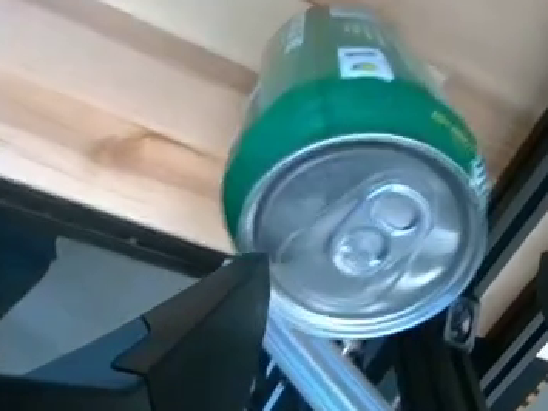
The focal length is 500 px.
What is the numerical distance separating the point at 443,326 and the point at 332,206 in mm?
158

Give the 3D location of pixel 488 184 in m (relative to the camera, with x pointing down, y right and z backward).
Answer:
(-0.010, 0.106, -0.235)

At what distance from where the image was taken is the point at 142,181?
0.814 feet

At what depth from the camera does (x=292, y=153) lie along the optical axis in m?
0.105

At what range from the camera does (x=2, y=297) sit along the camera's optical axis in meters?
0.284

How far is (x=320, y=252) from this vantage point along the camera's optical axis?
0.375 ft

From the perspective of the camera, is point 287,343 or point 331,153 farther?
point 287,343

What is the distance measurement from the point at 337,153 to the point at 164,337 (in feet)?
0.167

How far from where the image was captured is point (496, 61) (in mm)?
203

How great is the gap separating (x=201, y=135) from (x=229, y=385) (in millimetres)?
161

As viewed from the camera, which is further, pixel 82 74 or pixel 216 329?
pixel 82 74

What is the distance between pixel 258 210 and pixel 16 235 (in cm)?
19.1

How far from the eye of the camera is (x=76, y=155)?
9.55 inches

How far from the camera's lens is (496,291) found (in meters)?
0.258

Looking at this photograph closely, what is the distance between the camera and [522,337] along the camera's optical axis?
25.9 centimetres

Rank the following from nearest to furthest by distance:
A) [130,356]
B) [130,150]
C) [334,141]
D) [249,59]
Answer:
[130,356] → [334,141] → [249,59] → [130,150]

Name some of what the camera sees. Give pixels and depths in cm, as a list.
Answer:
- green can [354,223]: 11.1 cm

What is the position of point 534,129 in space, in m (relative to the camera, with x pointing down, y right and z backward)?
(-0.036, 0.122, -0.217)
